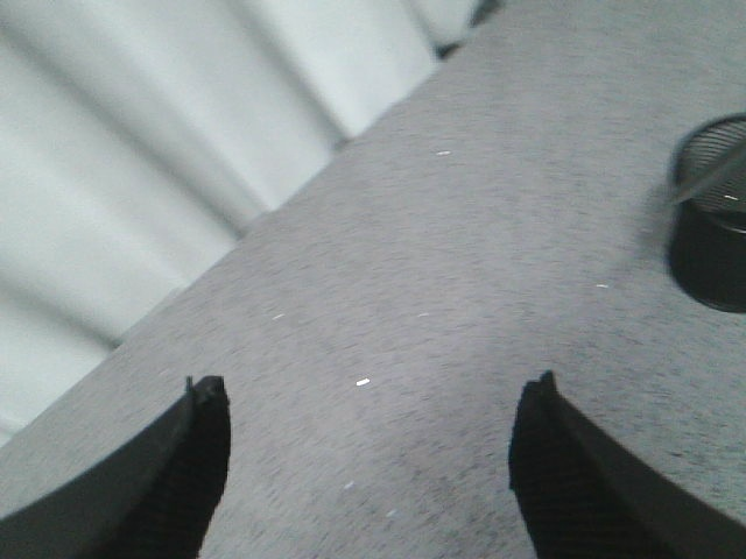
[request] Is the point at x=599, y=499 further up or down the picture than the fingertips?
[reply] Down
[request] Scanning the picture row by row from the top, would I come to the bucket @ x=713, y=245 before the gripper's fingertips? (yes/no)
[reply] Yes
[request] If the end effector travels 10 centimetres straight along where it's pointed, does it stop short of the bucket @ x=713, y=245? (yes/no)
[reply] Yes
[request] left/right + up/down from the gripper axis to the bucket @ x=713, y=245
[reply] Right 20.2 centimetres; down 4.1 centimetres
